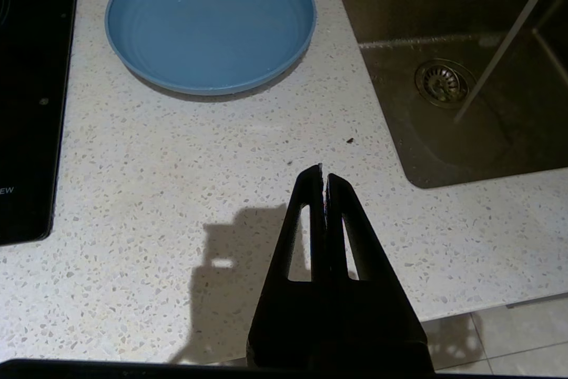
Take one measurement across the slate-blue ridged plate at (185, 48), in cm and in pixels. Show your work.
Physical span ~ 17.4 cm
Endpoints: (112, 48), (307, 48)
Apparent span = 307 - 112 = 195 px
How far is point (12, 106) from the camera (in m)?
0.298
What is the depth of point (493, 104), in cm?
60.9
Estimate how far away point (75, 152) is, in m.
0.290
